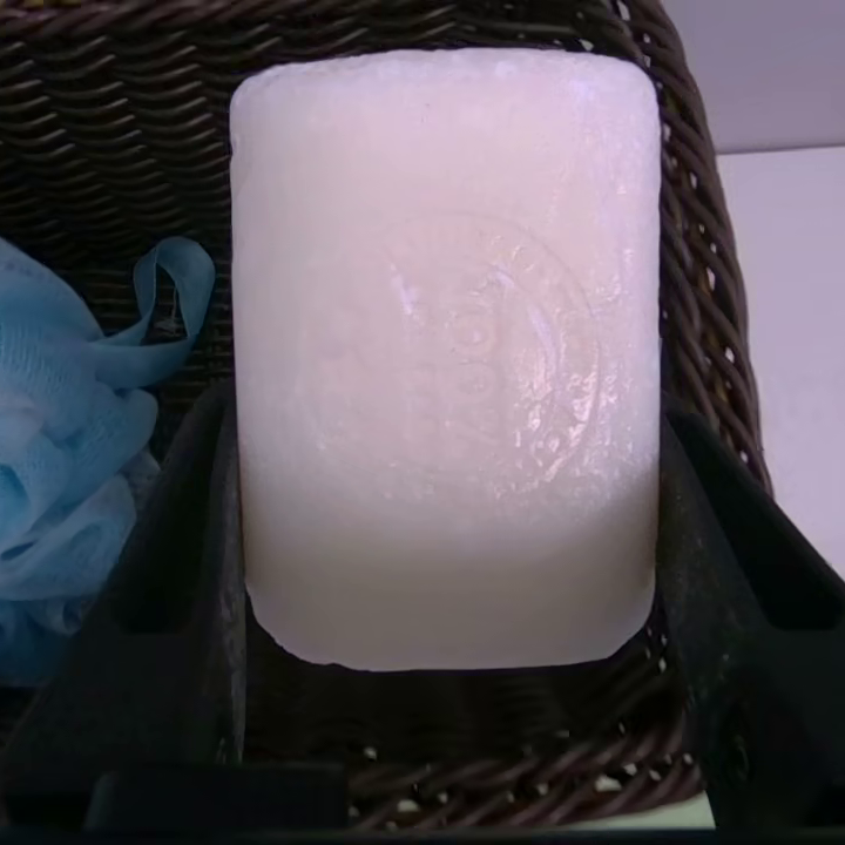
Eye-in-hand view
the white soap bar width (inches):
2.4
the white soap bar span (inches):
3.4
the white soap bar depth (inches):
4.0
